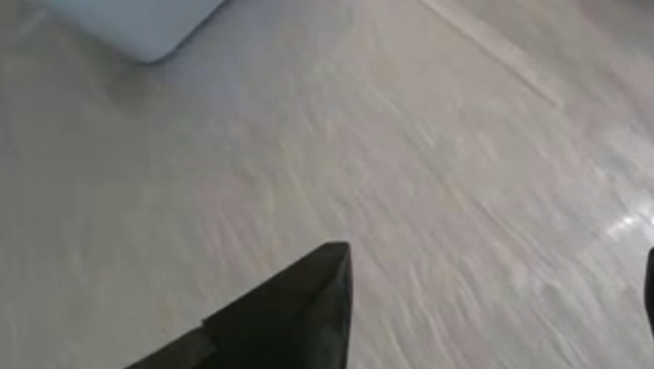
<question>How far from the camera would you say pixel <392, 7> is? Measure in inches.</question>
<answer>14.2 in</answer>
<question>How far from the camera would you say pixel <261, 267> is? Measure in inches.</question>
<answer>13.4 in</answer>
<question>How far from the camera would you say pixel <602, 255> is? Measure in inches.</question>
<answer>10.2 in</answer>
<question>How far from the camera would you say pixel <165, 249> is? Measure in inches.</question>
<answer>14.7 in</answer>
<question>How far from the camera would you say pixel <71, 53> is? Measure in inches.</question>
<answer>18.8 in</answer>
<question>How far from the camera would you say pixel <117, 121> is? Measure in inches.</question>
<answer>17.0 in</answer>
